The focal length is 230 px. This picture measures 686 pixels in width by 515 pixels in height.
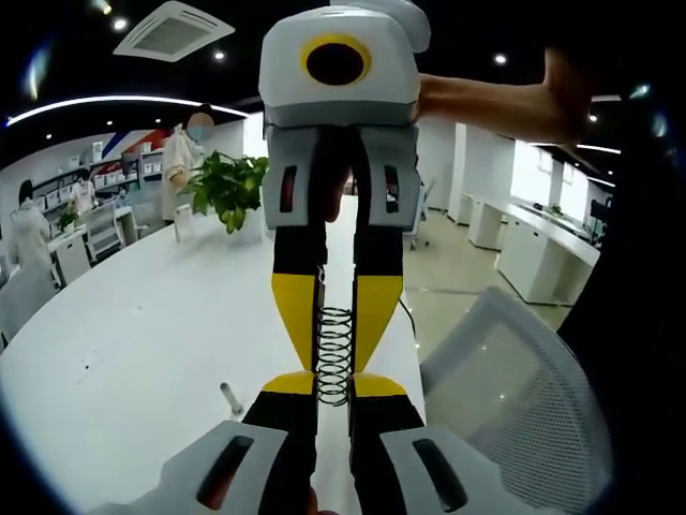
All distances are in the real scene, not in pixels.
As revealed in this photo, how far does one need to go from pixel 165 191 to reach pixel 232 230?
39.34 inches

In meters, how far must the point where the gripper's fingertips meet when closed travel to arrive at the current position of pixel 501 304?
0.230

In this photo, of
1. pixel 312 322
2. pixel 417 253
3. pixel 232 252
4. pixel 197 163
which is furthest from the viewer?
pixel 417 253

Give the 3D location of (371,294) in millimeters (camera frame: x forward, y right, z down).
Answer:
(97, 15, 11)

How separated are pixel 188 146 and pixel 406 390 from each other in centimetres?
169.0

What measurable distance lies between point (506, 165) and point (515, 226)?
3063mm

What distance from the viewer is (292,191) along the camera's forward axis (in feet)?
0.345

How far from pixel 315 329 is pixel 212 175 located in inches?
27.48

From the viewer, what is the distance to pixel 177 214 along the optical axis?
71.7 centimetres

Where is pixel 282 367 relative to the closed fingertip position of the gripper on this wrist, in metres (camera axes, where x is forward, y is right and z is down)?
(0.193, -0.086, 0.089)

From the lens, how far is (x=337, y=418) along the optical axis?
0.237 meters

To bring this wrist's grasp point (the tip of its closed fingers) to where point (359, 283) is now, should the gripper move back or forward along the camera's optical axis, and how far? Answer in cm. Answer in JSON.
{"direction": "back", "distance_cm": 1.8}

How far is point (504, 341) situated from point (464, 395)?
3.63 inches

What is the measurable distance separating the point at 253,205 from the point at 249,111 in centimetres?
602.9

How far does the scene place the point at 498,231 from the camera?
2994 millimetres

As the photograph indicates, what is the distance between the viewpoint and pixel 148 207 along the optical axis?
1.892m

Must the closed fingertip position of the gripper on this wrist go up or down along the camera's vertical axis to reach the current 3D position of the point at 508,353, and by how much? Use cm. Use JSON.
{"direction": "down", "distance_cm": 4.5}

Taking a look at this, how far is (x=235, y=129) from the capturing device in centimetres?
483.3

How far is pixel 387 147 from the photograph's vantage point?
104mm

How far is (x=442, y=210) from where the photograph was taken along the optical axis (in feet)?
16.870

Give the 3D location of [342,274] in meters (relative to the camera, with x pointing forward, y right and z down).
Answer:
(0.579, 0.013, 0.015)

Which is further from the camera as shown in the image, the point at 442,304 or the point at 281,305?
the point at 442,304

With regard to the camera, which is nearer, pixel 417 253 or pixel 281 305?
pixel 281 305

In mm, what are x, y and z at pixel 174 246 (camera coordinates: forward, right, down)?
(740, -659, -89)

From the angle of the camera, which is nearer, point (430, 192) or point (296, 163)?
point (296, 163)

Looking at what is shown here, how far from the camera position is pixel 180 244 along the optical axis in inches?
29.92

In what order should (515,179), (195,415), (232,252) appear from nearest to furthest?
(195,415)
(232,252)
(515,179)
